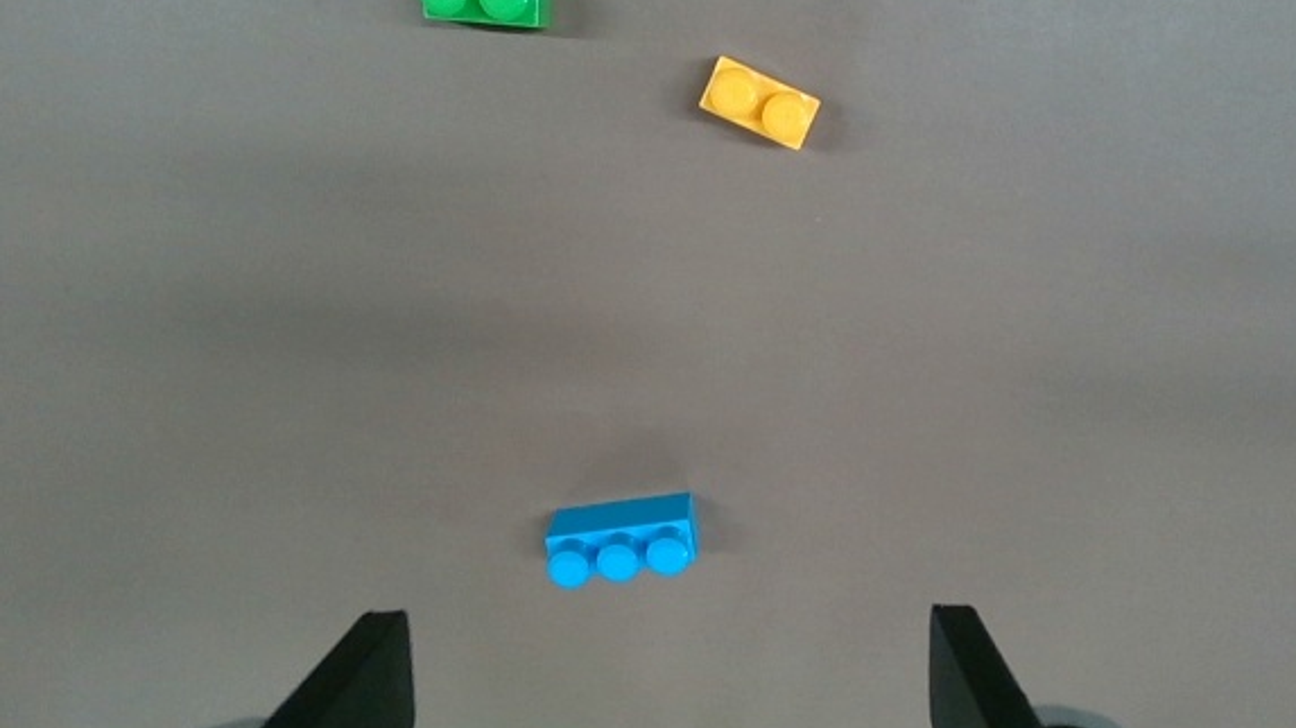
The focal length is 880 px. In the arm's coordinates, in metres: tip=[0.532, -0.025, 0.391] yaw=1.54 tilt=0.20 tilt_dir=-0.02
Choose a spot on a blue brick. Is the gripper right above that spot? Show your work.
Blue brick: pixel (611, 541)
Where the gripper would land: (711, 212)
Gap right in the picture ~ -0.068 m
Gap up in the picture ~ -0.200 m
Picture right, in the arm's axes = (cos(yaw), sin(yaw)) = (cos(1.54), sin(1.54)) = (0.031, 1.000)
Picture up, in the arm's axes = (-sin(yaw), cos(yaw)) = (-1.000, 0.031)
Move = gap right * picture right + gap up * picture up = -0.068 * (0.031, 1.000) + (-0.200) * (-1.000, 0.031) = (0.198, -0.074) m
New position = tip + move = (0.532, -0.025) + (0.198, -0.074) = (0.730, -0.099) m
Length of the move = sqrt(0.198**2 + (-0.074)**2) = 0.211 m
Lined up (within 0.02 m)? 0.211 >= 0.02, so no
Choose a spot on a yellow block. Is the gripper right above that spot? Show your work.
Yellow block: pixel (740, 96)
Where the gripper would land: (711, 212)
Gap right in the picture ~ 0.020 m
Gap up in the picture ~ 0.074 m
Picture right, in the arm's axes = (cos(yaw), sin(yaw)) = (cos(1.54), sin(1.54)) = (0.031, 1.000)
Picture up, in the arm's axes = (-sin(yaw), cos(yaw)) = (-1.000, 0.031)
Move = gap right * picture right + gap up * picture up = 0.020 * (0.031, 1.000) + 0.074 * (-1.000, 0.031) = (-0.073, 0.022) m
New position = tip + move = (0.532, -0.025) + (-0.073, 0.022) = (0.459, -0.003) m
Length of the move = sqrt((-0.073)**2 + 0.022**2) = 0.076 m
Lined up (within 0.02 m)? 0.076 >= 0.02, so no
